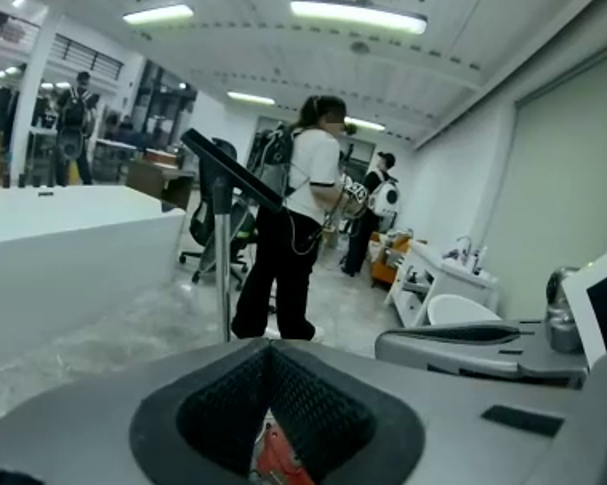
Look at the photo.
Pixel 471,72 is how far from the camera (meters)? 2.16
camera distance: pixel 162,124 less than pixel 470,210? No.
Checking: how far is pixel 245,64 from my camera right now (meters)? 3.72
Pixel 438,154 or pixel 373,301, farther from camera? pixel 438,154
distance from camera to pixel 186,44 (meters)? 3.04
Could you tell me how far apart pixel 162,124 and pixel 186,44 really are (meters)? 1.74
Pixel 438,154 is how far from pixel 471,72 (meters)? 1.93
